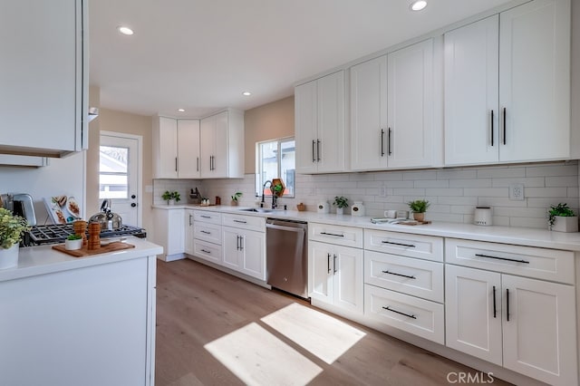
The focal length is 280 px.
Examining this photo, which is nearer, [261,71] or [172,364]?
[172,364]

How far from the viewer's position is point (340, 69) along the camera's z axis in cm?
289

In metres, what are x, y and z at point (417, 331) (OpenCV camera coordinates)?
(0.94, 1.02, 2.09)

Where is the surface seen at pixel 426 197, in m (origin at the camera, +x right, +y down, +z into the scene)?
(1.26, 0.05, 2.63)

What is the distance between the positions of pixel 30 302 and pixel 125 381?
59cm

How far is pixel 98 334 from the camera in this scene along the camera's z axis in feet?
4.20

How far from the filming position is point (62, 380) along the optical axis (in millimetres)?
1190

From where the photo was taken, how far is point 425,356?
6.66 feet

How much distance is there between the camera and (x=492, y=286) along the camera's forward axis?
5.80ft

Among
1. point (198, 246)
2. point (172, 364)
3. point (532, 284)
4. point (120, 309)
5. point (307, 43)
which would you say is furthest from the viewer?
point (198, 246)

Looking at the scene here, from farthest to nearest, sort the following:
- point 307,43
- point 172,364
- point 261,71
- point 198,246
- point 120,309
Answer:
1. point 198,246
2. point 261,71
3. point 307,43
4. point 172,364
5. point 120,309

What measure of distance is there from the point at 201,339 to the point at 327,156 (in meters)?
2.05

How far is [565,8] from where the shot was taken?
1.76m

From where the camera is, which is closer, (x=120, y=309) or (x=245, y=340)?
(x=120, y=309)

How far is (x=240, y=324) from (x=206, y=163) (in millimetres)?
2984

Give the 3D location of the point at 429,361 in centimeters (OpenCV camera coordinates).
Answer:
(96, 117, 196)

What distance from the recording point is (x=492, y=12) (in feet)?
6.57

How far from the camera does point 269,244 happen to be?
326 cm

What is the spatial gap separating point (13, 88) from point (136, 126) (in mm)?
4024

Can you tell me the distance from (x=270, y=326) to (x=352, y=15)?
2562 millimetres

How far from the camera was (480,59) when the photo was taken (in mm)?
2062

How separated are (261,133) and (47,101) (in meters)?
3.23

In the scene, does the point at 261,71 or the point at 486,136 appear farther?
the point at 261,71
